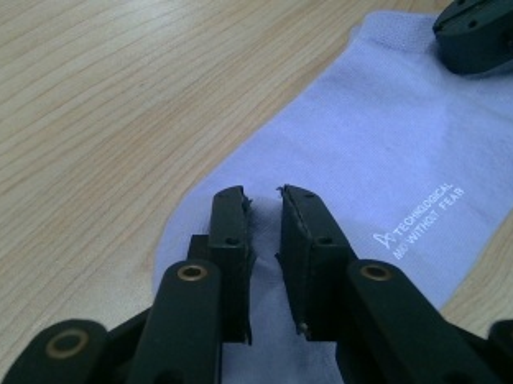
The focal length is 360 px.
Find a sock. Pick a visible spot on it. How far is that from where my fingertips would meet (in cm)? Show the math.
Where the fingertips would meet: at (257, 220), depth ≈ 11.4 cm
Sock: at (421, 145), depth ≈ 12.2 cm
Forward = object depth − fingertip depth = 12.2 − 11.4 = 0.8 cm
Right of the fingertips ≈ 5.7 cm
Down from the fingertips ≈ -2.5 cm
Total distance = √(forward² + right² + down²) = √(0.8² + 5.7² + (-2.5)²) = 6.3 cm
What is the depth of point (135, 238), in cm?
12.1
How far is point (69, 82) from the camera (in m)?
0.148
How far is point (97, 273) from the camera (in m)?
0.116
